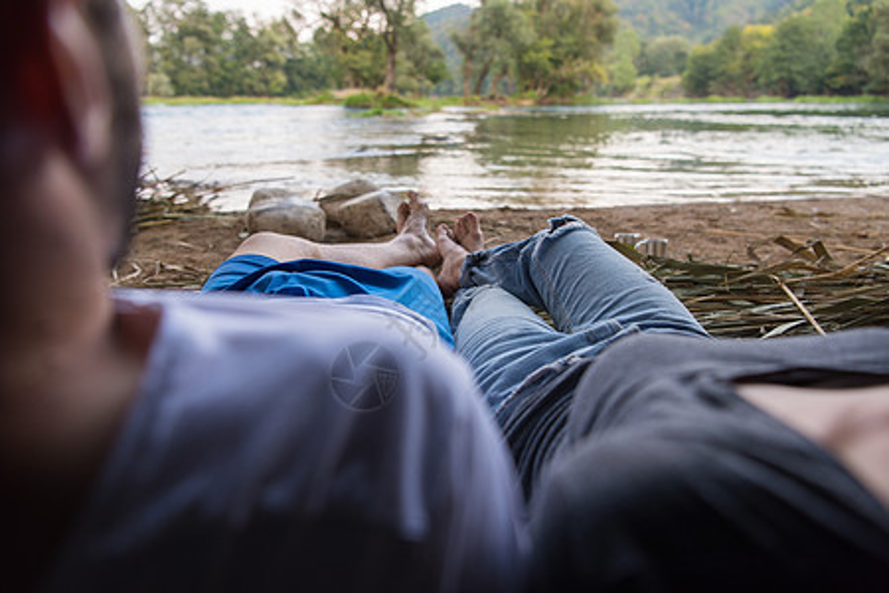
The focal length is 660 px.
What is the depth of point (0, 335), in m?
0.391
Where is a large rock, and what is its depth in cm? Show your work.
Position in the image: (285, 214)
Opposite edges: (249, 206), (324, 224)
Apparent size = √((324 − 249)² + (224 − 206)²) = 77 px
Physical size ≈ 25.0 cm
Depth = focal length × physical size ÷ apparent size = 660 × 25.0 ÷ 77 = 214.3 cm
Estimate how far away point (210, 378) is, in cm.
41.9
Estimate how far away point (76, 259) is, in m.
0.404
